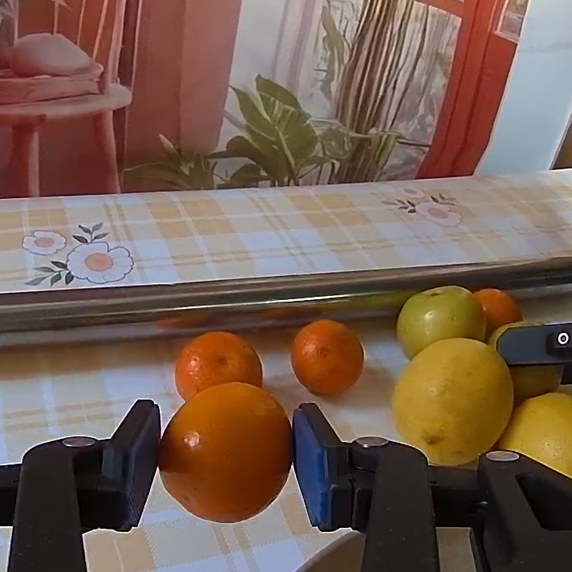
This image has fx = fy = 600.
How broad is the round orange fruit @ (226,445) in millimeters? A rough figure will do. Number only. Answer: 35
